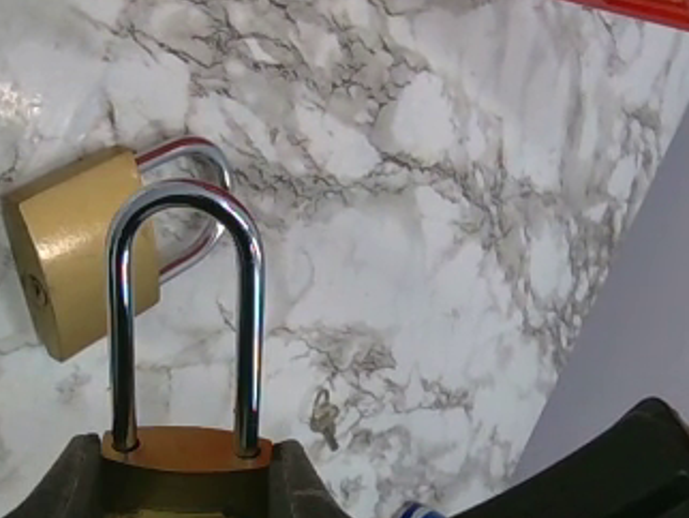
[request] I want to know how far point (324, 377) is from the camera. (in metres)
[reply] 0.472
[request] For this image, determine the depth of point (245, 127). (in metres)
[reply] 0.362
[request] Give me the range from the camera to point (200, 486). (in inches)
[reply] 5.3
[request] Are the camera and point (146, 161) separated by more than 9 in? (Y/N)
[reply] Y.
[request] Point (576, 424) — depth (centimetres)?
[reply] 79.8
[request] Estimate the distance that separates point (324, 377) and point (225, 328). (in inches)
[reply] 3.9
